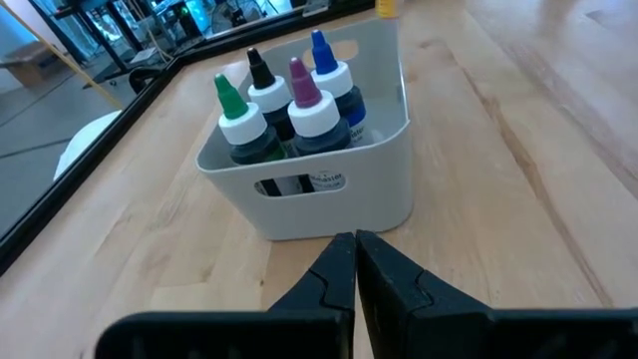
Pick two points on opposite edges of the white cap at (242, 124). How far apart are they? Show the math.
Real span: about 2.6 cm
Edge pixels: (224, 134), (262, 115)
Apparent span = sqrt((262 - 224)^2 + (134 - 115)^2) = 42 px
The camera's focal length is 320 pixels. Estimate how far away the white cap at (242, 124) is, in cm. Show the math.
Depth = focal length * real span / apparent span = 320 * 2.6 / 42 = 19.8 cm
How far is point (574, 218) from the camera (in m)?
0.195
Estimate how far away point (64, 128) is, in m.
3.398
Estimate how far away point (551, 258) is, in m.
0.183
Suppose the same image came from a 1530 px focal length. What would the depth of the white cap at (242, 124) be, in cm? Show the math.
Depth = focal length * real span / apparent span = 1530 * 2.6 / 42 = 94.7 cm
